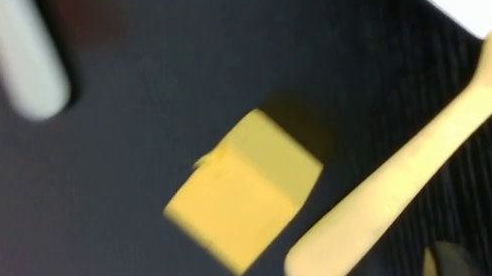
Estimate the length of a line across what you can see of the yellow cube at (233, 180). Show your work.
Physical size: about 3.9 cm
Edge pixels: (205, 155), (285, 226)
Size in pixels = sqrt((285 - 205)^2 + (226 - 155)^2) = 107 px
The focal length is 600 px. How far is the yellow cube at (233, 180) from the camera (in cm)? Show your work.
Depth = focal length * physical size / size in pixels = 600 * 3.9 / 107 = 21.9 cm
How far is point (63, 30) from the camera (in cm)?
24.3
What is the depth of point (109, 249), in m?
0.27
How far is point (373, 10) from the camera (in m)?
0.21
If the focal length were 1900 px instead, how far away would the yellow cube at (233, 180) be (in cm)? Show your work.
Depth = focal length * physical size / size in pixels = 1900 * 3.9 / 107 = 69.3 cm
